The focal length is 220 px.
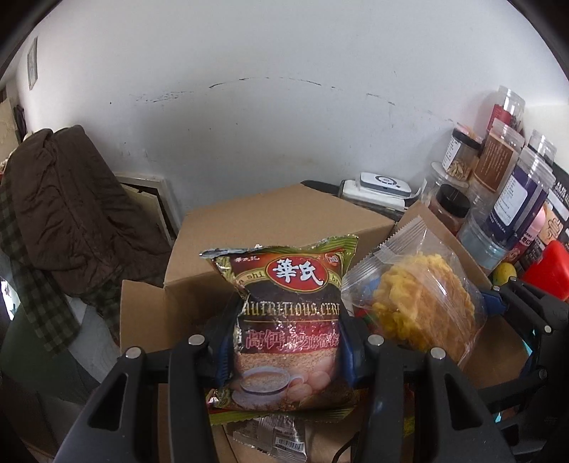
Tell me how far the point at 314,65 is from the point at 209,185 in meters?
0.401

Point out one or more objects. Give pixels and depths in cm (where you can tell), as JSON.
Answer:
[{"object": "brown coat", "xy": [71, 214]}, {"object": "open cardboard box", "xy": [277, 221], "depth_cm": 24.8}, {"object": "silver packet", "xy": [274, 438]}]

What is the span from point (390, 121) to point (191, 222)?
0.366 metres

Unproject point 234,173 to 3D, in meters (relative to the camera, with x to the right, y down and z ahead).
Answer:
(-0.120, -0.163, 0.504)

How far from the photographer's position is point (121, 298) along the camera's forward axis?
109 mm

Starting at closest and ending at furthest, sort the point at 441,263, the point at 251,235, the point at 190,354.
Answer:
the point at 190,354, the point at 441,263, the point at 251,235

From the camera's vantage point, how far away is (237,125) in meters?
0.408

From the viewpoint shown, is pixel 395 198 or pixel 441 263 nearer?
pixel 441 263

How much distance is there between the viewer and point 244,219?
27.0cm

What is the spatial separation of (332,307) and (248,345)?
37 mm

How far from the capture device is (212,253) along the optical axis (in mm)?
95

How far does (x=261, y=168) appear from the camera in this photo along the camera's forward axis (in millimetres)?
469

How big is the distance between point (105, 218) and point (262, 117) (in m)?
0.495

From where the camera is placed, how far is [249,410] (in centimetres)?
6.8

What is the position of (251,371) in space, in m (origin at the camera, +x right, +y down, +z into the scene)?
(-0.011, 0.047, 0.068)

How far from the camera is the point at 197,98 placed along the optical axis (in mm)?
380

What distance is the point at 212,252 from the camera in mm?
96

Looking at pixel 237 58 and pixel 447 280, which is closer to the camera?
pixel 447 280
